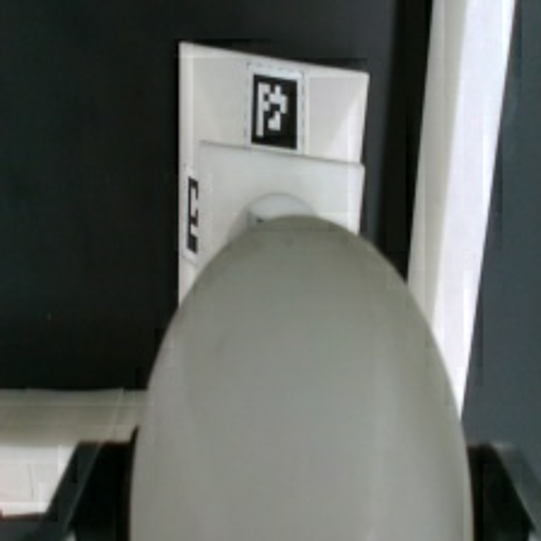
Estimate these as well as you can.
distance camera the spot at 254,158 around 0.170 m
depth from camera for the spot at 515,443 around 0.231 m
Can you tell if the spot at 469,373 is closer to the camera than the spot at 32,262? nope
From the camera, how far is the spot at 160,266? around 0.196 m
